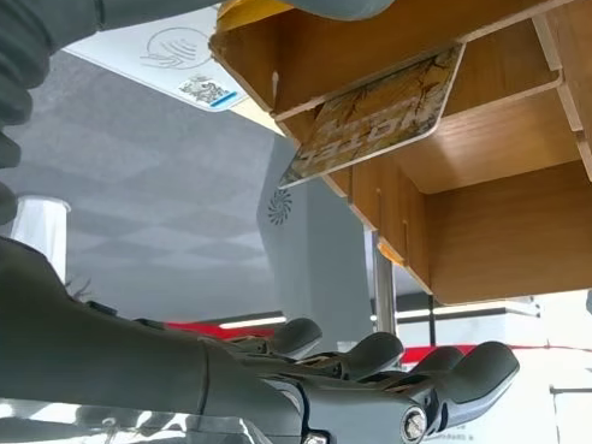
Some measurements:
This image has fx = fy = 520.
distance camera to the gold hotel key card at pixel 377,116 ... 154 millimeters
pixel 414,64 camera range ... 167 millimeters
pixel 317,308 range from camera ... 1177 millimeters
depth at pixel 363,106 ... 167 millimeters
pixel 348,140 range from camera ... 155 millimeters
camera-nearest of pixel 425,48 and pixel 286,21 ... pixel 425,48
distance from the gold hotel key card at pixel 377,116 to pixel 363,106 ... 14 millimeters
pixel 474,433 depth value ... 4946 millimeters
